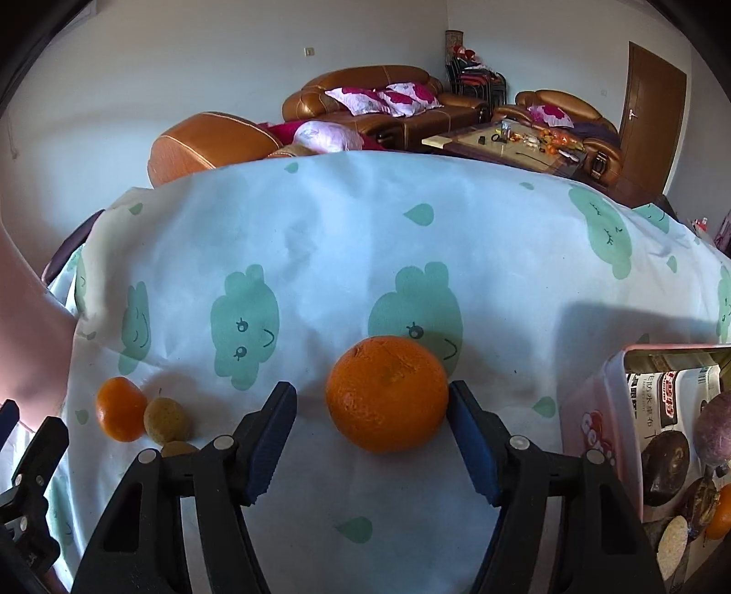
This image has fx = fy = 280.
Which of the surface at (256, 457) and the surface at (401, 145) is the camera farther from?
the surface at (401, 145)

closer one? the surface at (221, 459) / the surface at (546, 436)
Should be the surface at (221, 459).

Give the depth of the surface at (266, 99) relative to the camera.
I'd say 169.4cm.

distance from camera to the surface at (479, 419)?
About 8.3cm.

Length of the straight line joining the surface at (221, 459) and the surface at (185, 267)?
Estimated: 12.9cm.

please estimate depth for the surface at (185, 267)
The depth is 14.5cm.

